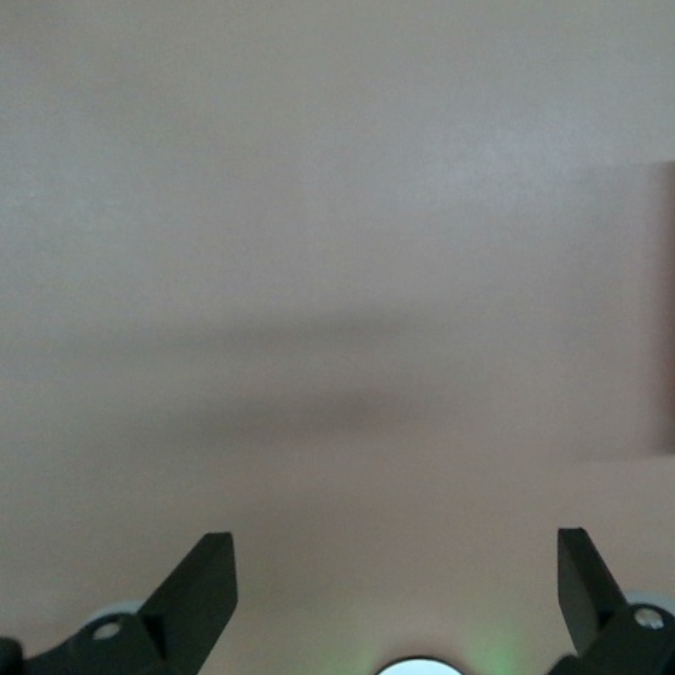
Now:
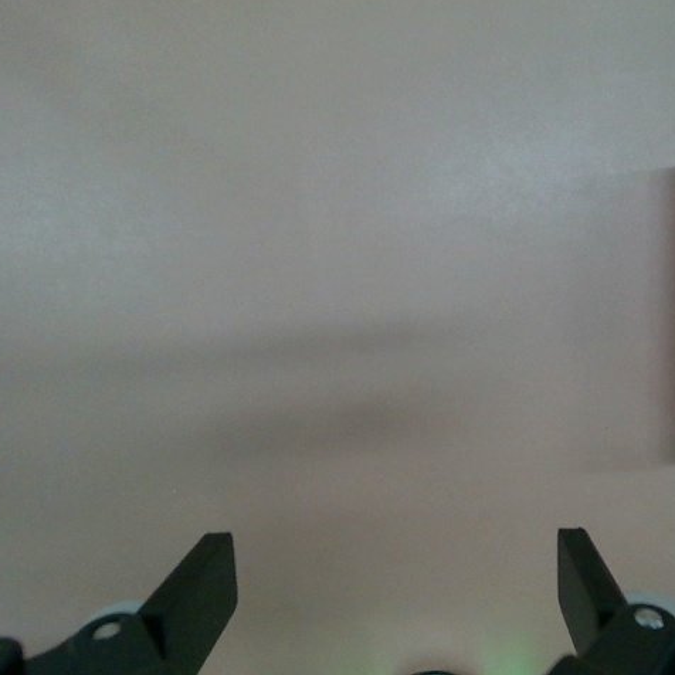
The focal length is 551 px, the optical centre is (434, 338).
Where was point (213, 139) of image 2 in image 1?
[208, 115]
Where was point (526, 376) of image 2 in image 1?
[520, 365]
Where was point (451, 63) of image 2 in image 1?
[455, 46]
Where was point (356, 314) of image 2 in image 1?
[351, 298]
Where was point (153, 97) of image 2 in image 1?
[147, 68]
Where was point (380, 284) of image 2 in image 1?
[376, 269]
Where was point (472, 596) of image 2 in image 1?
[459, 582]
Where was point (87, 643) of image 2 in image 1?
on the gripper
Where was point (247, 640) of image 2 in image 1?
[232, 624]
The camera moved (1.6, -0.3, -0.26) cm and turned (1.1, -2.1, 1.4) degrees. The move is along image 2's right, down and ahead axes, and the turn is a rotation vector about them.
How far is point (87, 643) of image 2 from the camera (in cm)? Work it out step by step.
Same point in image 1: it moves with the camera, so can't triangulate
Depth by eye ≈ 10.0 cm
